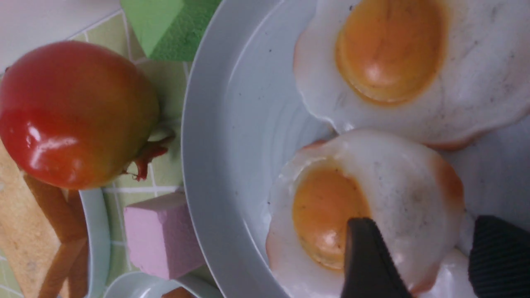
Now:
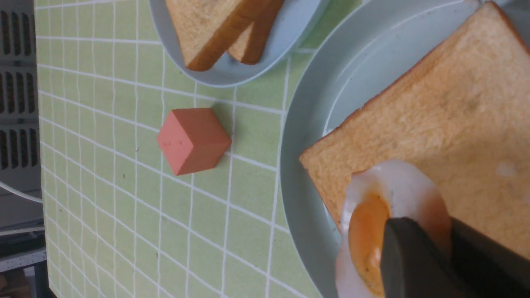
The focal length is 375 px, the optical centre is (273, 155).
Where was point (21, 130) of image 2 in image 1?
out of view
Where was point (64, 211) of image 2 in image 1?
out of view
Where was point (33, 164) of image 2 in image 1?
out of view
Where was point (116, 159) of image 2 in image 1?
out of view
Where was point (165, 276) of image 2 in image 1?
out of view
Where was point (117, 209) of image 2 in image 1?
out of view
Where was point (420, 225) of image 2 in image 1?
on the gripper
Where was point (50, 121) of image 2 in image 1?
out of view
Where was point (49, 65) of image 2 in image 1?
out of view
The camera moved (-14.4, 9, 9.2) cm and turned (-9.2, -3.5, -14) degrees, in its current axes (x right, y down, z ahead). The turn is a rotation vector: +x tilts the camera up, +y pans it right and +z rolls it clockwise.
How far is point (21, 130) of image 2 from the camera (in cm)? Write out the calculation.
Same point in image 1: out of view, so can't triangulate
Depth by eye ≈ 78.8 cm
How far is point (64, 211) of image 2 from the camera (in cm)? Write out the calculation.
Same point in image 1: out of view, so can't triangulate
Depth by eye ≈ 55.3 cm
